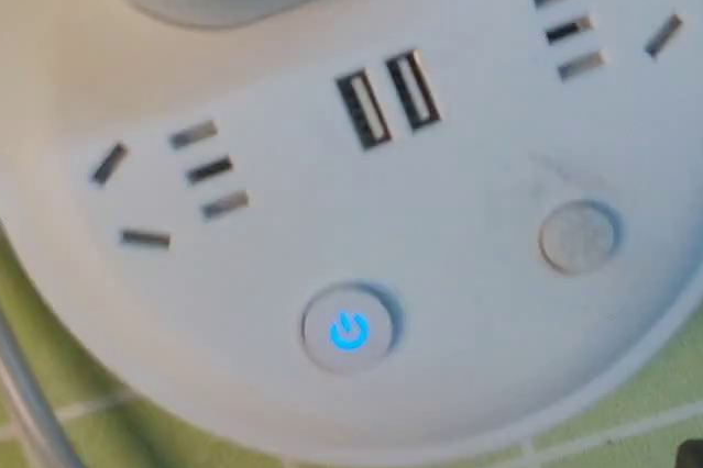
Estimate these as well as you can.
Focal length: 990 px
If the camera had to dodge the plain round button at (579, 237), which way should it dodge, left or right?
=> left
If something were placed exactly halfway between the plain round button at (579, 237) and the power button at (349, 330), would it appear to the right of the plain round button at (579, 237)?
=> no
